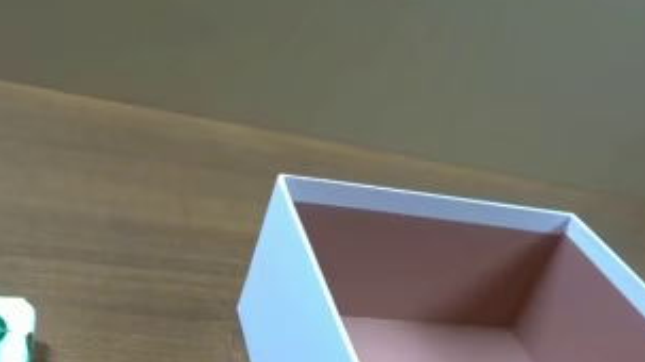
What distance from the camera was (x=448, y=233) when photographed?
1.325 feet

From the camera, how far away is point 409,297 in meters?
0.42

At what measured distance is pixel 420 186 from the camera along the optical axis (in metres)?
0.63

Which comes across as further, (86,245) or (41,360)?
(86,245)

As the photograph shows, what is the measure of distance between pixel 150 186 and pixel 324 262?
16.4 centimetres

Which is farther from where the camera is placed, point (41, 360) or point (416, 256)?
point (416, 256)

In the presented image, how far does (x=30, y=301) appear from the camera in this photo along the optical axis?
35.3 centimetres

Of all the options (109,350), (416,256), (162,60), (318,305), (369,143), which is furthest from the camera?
(369,143)

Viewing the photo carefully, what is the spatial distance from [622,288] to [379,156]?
1.024 ft

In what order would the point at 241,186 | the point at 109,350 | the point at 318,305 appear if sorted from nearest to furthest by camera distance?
the point at 318,305
the point at 109,350
the point at 241,186

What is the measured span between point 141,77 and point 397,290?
12.27 inches

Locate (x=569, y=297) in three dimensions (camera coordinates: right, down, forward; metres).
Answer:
(0.145, 0.069, 0.416)

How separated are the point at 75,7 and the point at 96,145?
12.4 centimetres

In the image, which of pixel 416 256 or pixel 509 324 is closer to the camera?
pixel 416 256

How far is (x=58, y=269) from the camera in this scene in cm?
38.2

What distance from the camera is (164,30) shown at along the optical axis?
1.904 ft

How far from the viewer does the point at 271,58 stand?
24.04 inches

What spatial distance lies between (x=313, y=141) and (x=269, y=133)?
0.140ft

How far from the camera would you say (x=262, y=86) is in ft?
2.04

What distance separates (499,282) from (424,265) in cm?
5.6

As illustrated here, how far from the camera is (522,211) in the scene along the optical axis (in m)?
0.41

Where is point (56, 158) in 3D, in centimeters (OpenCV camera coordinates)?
(-19.3, -1.6, 48.7)

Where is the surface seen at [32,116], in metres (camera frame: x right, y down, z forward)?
(-0.229, -0.052, 0.532)
